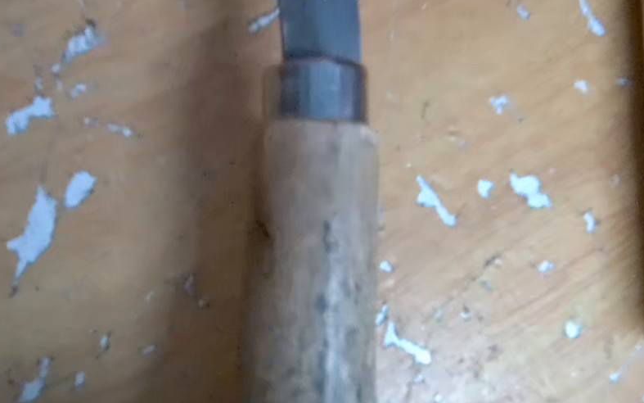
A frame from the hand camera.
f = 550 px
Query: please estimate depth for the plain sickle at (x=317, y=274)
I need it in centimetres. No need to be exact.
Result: Estimated at 8 cm.
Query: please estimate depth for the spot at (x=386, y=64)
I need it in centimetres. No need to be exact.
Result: Estimated at 12 cm.
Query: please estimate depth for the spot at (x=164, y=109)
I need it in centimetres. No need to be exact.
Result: Estimated at 11 cm.
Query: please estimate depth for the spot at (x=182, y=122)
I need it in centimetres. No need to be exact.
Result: Estimated at 11 cm.
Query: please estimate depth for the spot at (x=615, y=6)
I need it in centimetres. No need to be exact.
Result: Estimated at 14 cm.
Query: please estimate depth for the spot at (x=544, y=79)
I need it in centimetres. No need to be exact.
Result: Estimated at 13 cm.
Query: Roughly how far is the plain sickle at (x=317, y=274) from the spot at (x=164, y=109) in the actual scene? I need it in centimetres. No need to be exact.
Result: They're about 5 cm apart.
